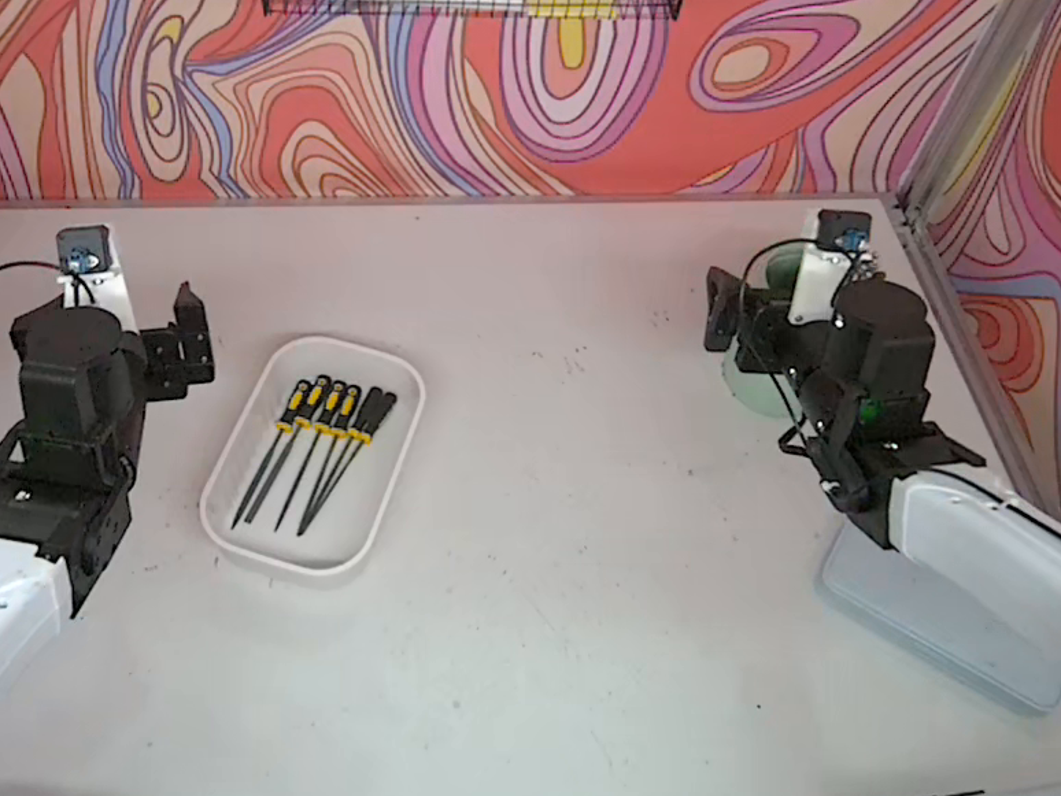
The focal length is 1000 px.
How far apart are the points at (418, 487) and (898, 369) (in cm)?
47.0
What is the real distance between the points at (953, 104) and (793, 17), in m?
0.240
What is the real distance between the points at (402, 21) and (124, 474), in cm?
62.9
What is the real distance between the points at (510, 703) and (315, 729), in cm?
16.6
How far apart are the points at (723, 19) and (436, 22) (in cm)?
30.9
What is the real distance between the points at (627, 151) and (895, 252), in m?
0.338
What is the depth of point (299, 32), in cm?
109.4
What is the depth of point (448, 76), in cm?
114.1
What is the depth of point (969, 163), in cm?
118.0
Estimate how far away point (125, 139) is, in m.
1.197
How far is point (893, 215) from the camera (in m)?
1.239
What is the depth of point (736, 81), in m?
1.152
